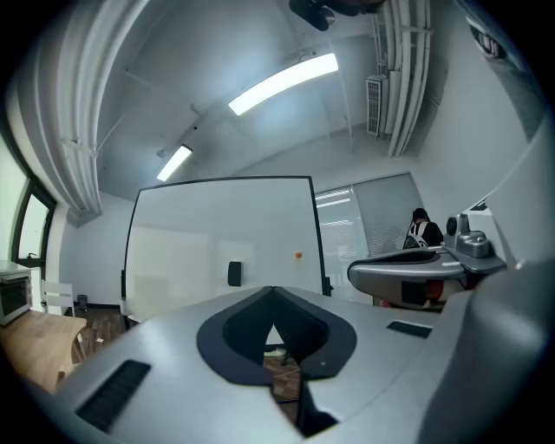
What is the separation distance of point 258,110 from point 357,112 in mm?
1789

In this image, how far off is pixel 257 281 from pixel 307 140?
2.79m

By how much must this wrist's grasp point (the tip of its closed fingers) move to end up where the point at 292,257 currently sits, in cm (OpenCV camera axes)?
(7.0, 13.1, 53.4)

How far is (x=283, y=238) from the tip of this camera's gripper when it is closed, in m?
0.56

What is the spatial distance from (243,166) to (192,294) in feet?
9.80

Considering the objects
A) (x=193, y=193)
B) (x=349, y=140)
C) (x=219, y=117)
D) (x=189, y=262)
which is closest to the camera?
(x=189, y=262)

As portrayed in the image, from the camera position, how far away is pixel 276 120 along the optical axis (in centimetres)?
197.3

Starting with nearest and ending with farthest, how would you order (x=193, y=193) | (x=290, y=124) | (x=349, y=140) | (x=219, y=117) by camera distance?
1. (x=193, y=193)
2. (x=219, y=117)
3. (x=290, y=124)
4. (x=349, y=140)

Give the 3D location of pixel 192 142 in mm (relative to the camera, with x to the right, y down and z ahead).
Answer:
(-1669, -1554, 2070)

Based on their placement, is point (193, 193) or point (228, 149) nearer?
point (193, 193)

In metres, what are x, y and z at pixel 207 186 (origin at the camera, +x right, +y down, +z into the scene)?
(-0.424, -0.213, 0.730)

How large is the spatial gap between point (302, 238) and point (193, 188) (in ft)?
2.34

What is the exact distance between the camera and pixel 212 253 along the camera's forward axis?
622mm

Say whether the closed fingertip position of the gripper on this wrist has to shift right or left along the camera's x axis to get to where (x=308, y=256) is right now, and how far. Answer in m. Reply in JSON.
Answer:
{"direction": "right", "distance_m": 0.152}

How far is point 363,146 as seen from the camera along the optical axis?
214.5 cm

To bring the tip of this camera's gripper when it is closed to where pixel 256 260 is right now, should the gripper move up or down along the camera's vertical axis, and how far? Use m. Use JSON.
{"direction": "down", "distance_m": 0.140}

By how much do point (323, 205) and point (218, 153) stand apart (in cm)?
245.0

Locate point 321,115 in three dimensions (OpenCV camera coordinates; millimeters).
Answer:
(786, -1892, 1891)

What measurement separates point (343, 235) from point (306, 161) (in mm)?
1656

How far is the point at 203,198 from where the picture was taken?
27.82 inches

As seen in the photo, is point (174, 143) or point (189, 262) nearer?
point (189, 262)

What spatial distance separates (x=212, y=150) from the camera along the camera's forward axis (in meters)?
2.38

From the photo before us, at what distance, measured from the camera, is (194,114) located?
1.47 meters

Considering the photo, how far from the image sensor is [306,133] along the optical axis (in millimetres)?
2250

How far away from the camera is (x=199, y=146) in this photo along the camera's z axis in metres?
2.19

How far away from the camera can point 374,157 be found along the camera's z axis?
2036 millimetres
